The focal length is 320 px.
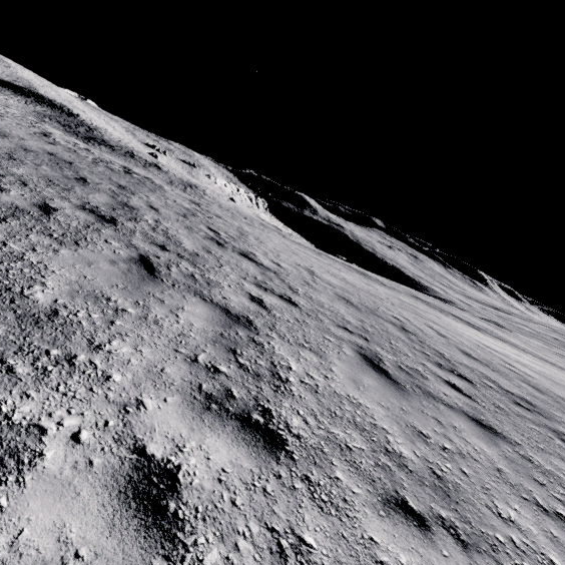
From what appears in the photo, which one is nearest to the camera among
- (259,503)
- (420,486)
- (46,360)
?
(259,503)

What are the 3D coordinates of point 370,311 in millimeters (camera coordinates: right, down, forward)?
(2586, 838, 9354)

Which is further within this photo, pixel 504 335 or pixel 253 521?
pixel 504 335

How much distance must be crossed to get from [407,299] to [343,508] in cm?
4424

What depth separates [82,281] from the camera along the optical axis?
12.9 feet

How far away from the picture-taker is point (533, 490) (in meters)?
3.72

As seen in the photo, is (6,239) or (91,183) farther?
(91,183)

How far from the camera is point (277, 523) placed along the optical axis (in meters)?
2.05

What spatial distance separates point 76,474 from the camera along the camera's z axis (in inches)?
72.4

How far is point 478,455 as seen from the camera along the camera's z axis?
396cm

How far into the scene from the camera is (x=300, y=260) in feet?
42.3

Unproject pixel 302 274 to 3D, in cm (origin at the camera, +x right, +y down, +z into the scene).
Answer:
(63, -24, 1013)

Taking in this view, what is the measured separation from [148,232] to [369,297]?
26.1 ft

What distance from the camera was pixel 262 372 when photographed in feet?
12.2

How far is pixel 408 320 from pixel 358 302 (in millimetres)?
2233

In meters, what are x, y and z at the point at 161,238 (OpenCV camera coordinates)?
(-2.64, -0.96, 7.10)

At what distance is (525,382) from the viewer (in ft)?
30.2

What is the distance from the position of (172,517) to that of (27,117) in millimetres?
24620

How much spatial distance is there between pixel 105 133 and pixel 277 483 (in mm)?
95473

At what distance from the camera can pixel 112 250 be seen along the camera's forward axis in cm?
526

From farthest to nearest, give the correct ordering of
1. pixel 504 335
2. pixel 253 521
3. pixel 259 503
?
pixel 504 335
pixel 259 503
pixel 253 521

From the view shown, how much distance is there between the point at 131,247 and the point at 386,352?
5.16m

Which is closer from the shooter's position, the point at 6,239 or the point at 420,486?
the point at 420,486
